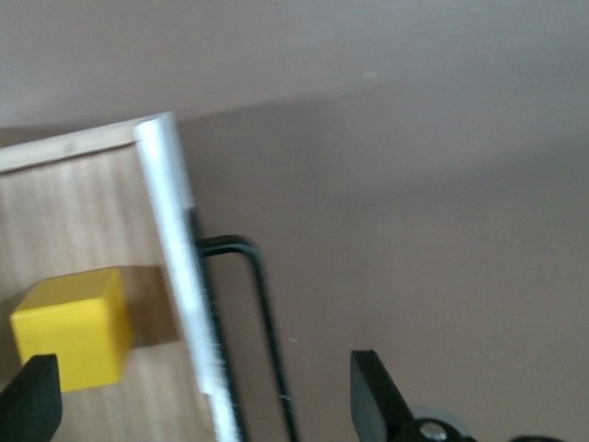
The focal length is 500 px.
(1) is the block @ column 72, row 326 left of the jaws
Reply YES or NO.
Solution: YES
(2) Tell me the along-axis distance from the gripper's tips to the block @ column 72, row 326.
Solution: 9.4 cm
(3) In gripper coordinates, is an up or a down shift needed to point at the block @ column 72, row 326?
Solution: down
